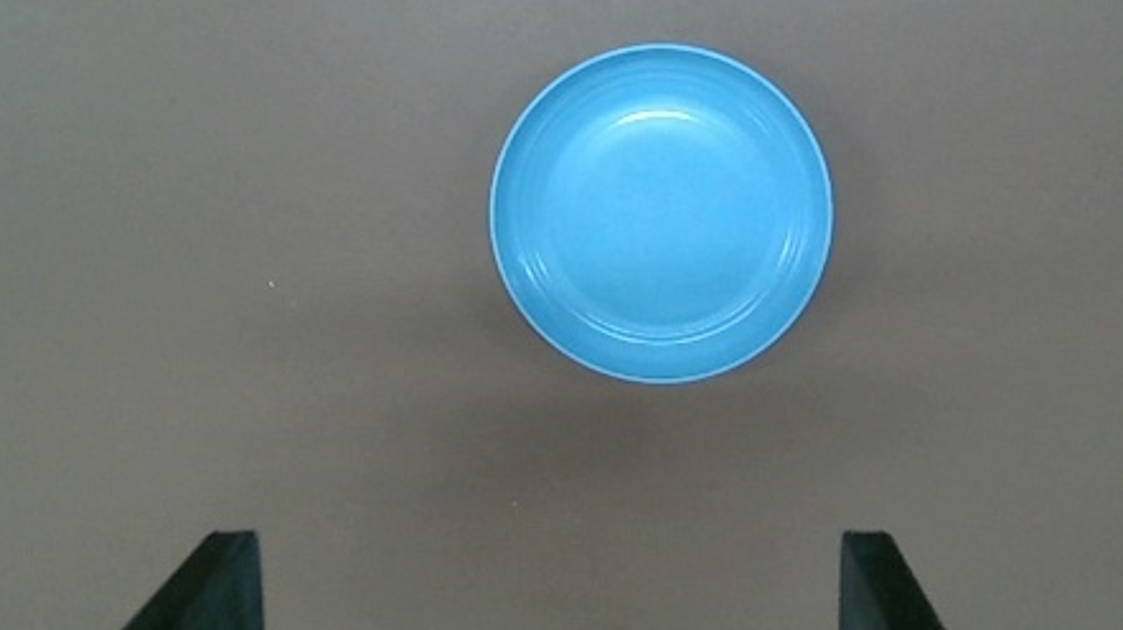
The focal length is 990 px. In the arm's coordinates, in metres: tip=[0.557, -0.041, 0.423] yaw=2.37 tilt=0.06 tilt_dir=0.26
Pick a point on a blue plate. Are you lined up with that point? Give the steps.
Blue plate: pixel (661, 201)
Where the gripper would land: (619, 188)
Error right in the image ≈ 0.025 m
Error up in the image ≈ -0.008 m
Image right, in the arm's axes = (cos(yaw), sin(yaw)) = (cos(2.37), sin(2.37)) = (-0.717, 0.697)
Image up, in the arm's axes = (-sin(yaw), cos(yaw)) = (-0.697, -0.717)
Move = error right * image right + error up * image up = 0.025 * (-0.717, 0.697) + (-0.008) * (-0.697, -0.717) = (-0.012, 0.023) m
Goal = tip + move = (0.557, -0.041) + (-0.012, 0.023) = (0.545, -0.018) m
Distance to move = sqrt((-0.012)^2 + 0.023^2) = 0.026 m
Lined up (within 0.02 m)? 0.026 >= 0.02, so no
